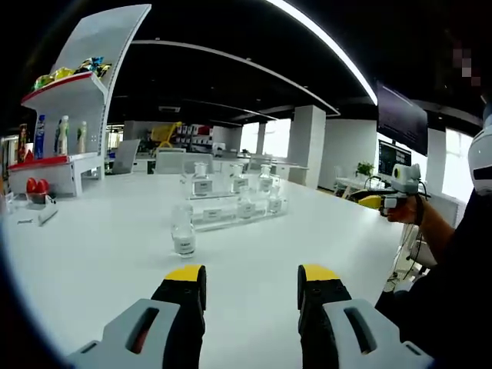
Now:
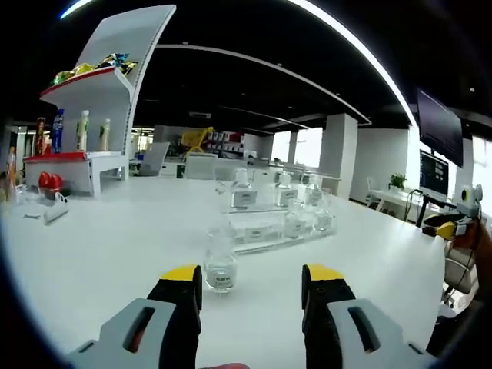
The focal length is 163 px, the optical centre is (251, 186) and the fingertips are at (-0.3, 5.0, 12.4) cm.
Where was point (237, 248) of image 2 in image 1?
[197, 227]
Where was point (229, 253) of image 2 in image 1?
[188, 225]
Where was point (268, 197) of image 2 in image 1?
[223, 186]
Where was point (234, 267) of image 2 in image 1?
[194, 238]
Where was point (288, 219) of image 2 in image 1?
[240, 203]
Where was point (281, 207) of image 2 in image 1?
[234, 193]
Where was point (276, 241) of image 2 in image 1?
[231, 221]
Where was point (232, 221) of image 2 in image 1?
[193, 206]
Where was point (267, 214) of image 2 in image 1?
[223, 199]
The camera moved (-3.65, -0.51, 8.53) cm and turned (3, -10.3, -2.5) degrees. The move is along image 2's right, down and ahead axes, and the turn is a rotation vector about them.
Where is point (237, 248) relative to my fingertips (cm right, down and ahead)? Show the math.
Match in image 1: (197, 227)
Lens distortion: too large to triangulate
Depth by eye ≈ 29.4 cm
Right of the camera ≈ -2.7 cm
Down from the camera ≈ 11.8 cm
From the fingertips = (right, down, depth) - fingertips = (-2.7, 11.8, 29.4) - (-0.3, 5.0, 12.4) = (-2.4, 6.8, 17.0) cm
Between the fingers? no
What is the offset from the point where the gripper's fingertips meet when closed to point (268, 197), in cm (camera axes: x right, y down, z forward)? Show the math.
Match in image 1: (223, 186)
Lens distortion: small
With the camera's turn undone = (223, 186) rotated by (-3, 10.3, 2.5) degrees = (252, 194)
Shift in x = 252 - 268 = -16 px
Pixels from centre = 252 - 251 = 1 px
Depth = (focal length * move right - pixels from centre * move ahead) / shift = (163 * (-3.65) - 1 * 8.53) / (-16) = (-594.95 - 8.53) / (-16) = -603.48 / (-16) = 37.7 cm
Right of the camera ≈ 4.1 cm
Down from the camera ≈ 2.6 cm
From the fingertips = (right, down, depth) - fingertips = (4.1, 2.6, 37.7) - (-0.3, 5.0, 12.4) = (4.4, -2.4, 25.3) cm
Between the fingers? no
